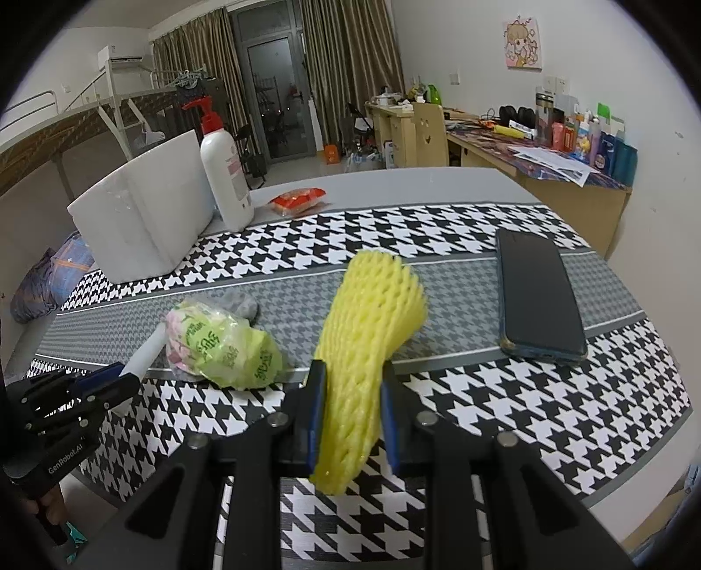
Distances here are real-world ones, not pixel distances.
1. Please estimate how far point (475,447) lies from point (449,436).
About 0.9 cm apart.
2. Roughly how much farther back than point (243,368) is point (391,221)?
Depth difference is 16.4 cm.
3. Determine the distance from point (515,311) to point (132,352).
Looks like 35.2 cm.
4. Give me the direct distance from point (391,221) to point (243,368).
24.0 cm
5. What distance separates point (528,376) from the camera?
About 14.9 cm.
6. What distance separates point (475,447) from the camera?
About 6.4 cm.
